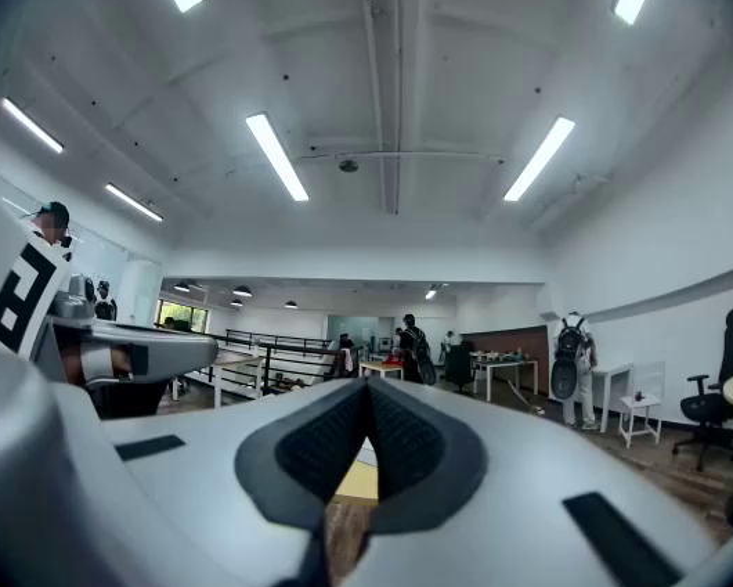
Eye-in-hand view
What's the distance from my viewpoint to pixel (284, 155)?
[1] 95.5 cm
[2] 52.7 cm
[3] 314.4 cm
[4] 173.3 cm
[4] 173.3 cm
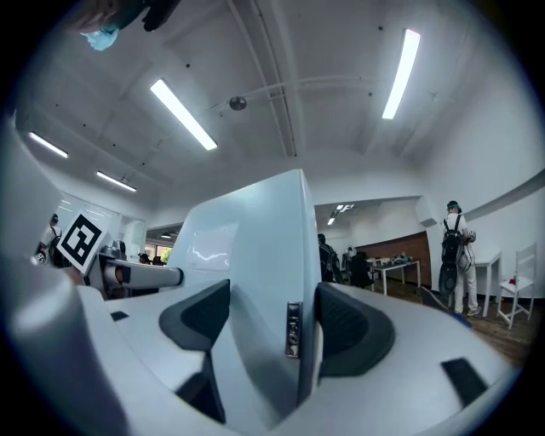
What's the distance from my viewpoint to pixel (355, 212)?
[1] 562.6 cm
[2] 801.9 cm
[1] 562.6 cm
